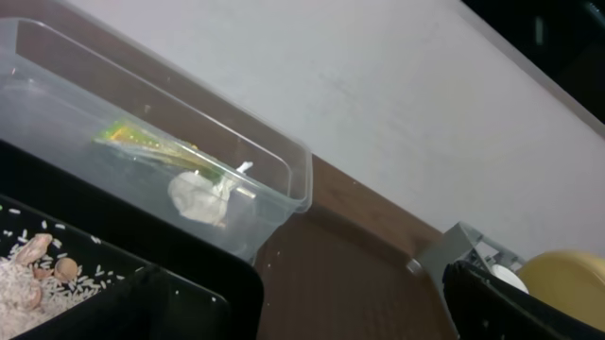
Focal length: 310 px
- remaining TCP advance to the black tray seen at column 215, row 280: 127 mm
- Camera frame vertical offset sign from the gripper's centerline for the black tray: down
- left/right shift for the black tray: 78 mm left
